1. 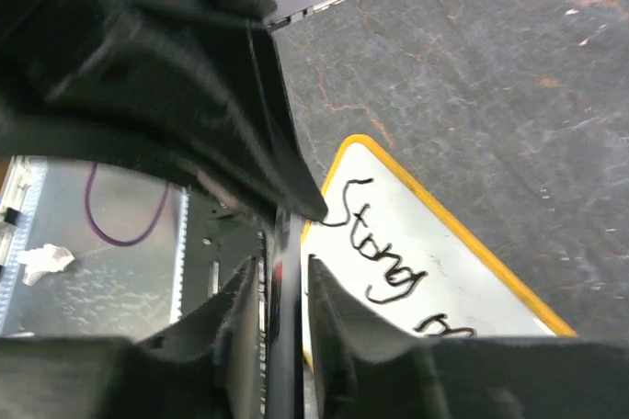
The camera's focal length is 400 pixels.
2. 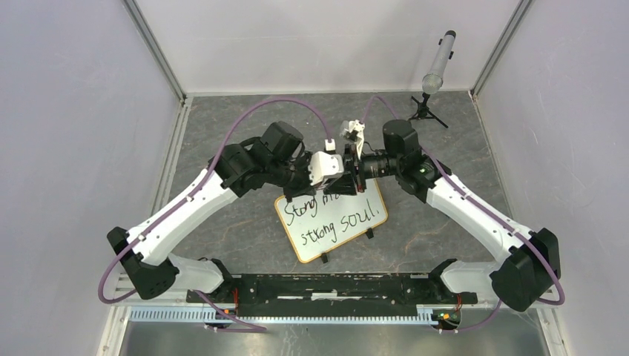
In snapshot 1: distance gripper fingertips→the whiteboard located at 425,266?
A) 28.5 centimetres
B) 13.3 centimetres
B) 13.3 centimetres
